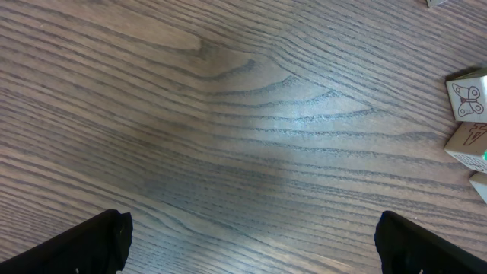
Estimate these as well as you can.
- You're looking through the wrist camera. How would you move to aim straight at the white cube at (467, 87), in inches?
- right: 5.8 inches, up: 1.2 inches
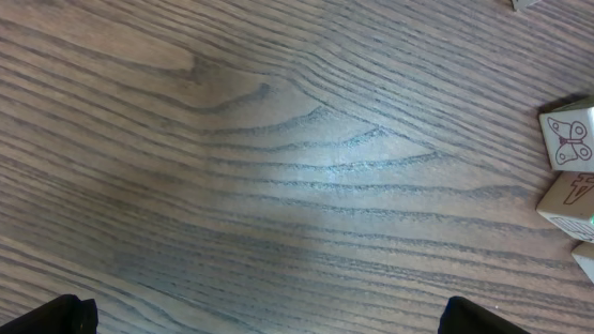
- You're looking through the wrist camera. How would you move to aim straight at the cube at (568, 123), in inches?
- right: 5.9 inches, up: 1.2 inches
